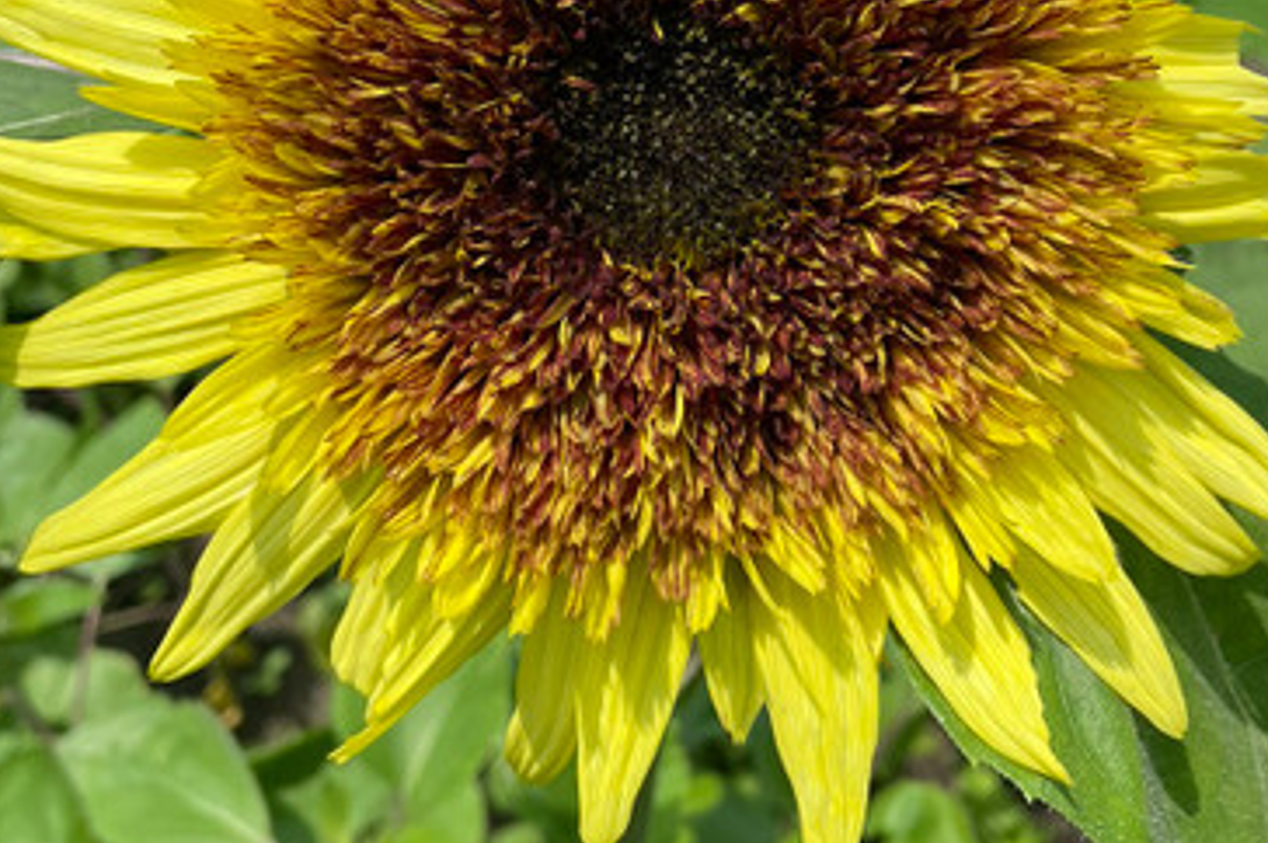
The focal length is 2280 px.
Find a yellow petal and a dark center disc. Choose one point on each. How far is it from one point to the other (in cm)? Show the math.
Yellow petal: at (820, 708), depth ≈ 22.5 cm
Dark center disc: at (674, 137), depth ≈ 23.3 cm
Gap across the image ≈ 5.8 cm
Depth gap = 23.3 − 22.5 = 0.8 cm
Total distance = √(gap across the image² + depth gap²) = √(5.8² + 0.8²) = 5.9 cm
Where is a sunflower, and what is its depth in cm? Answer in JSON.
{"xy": [663, 130], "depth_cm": 23.4}
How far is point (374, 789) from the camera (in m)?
0.323
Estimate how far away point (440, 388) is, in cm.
22.4
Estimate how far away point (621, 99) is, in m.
0.235
